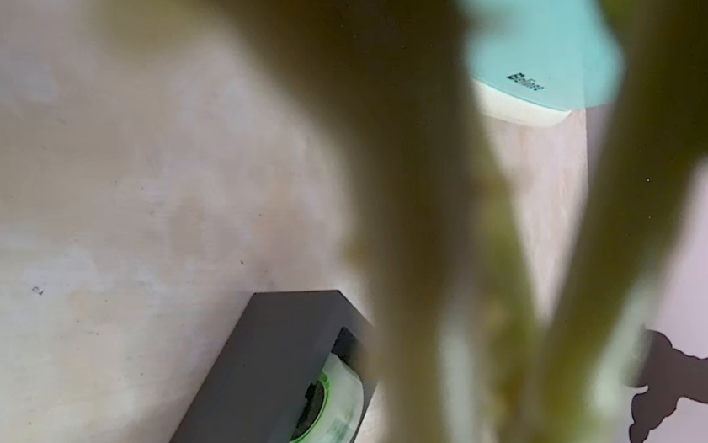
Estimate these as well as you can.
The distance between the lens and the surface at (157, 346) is 24.1 cm.
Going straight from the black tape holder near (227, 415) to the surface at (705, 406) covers 60.6 cm.
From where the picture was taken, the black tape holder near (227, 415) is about 22.9 cm away.
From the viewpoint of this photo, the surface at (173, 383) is 24.4 cm away.
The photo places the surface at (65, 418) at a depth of 21.4 cm.
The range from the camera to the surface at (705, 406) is 59.4 cm.
